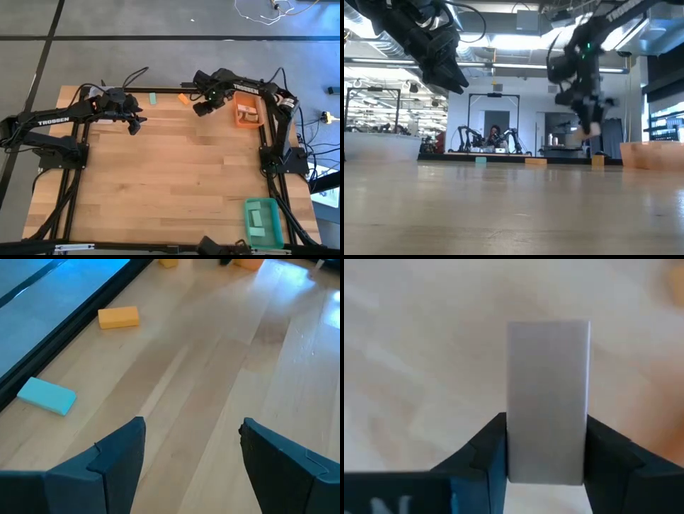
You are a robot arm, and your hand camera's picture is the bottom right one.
Q: What planar move lines the claw up with the pale wood block at (547,401), no forward motion in centimetres? Roughly is fine.
A: right 0, up 2
